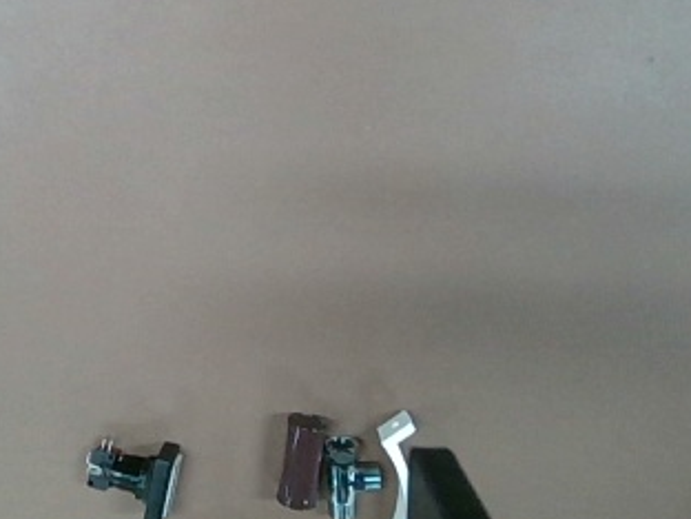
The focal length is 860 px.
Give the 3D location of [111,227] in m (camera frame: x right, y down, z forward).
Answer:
(-0.166, -0.023, 0.594)

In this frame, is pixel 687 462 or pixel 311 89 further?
pixel 687 462

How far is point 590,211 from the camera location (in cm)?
64.9

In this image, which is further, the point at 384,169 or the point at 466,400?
the point at 466,400

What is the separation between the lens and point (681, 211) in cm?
66.0

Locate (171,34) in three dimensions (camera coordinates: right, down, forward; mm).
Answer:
(-120, -156, 574)

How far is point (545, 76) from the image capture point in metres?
0.625

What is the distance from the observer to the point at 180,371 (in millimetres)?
622

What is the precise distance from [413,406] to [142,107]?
0.292 metres

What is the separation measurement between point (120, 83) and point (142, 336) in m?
0.181

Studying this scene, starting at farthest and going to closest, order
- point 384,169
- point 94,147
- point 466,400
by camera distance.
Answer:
point 466,400, point 384,169, point 94,147

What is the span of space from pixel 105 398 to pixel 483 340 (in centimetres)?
27.8

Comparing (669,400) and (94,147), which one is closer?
(94,147)

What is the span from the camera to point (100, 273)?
599 mm

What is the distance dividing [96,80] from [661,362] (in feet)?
1.502

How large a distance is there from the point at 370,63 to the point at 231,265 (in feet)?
0.568

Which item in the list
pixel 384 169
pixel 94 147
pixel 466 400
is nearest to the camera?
pixel 94 147

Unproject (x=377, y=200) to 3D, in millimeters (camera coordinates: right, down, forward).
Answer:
(21, -43, 622)

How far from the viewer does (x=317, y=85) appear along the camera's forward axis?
23.57 inches

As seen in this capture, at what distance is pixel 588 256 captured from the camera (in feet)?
2.150

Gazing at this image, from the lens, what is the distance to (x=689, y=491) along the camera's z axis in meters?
0.704

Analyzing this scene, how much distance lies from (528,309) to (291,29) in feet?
0.867

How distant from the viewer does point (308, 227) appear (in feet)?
2.025
